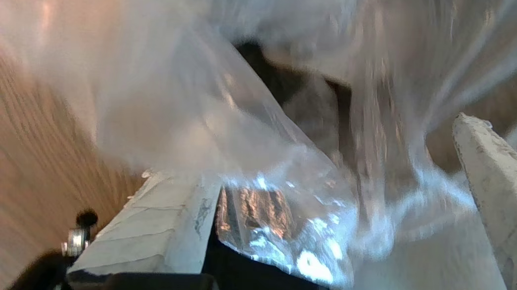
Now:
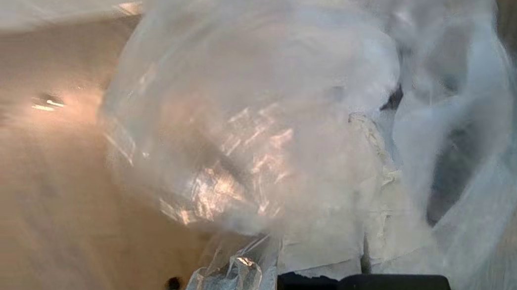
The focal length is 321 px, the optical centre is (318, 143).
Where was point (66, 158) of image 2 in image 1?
out of view
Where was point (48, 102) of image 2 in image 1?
out of view
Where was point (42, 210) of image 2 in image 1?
out of view
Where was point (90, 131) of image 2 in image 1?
out of view
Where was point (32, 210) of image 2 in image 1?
out of view
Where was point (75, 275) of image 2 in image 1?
out of view
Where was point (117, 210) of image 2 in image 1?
out of view
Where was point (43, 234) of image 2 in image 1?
out of view
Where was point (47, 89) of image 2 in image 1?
out of view
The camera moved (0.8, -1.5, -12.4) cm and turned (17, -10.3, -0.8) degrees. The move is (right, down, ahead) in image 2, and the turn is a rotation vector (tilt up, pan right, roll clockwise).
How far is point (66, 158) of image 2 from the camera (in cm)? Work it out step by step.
Match in image 1: out of view, so can't triangulate
Estimated depth ~ 64.0 cm
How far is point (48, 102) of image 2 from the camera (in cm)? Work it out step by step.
Match in image 1: out of view, so can't triangulate
Estimated depth ~ 61.2 cm
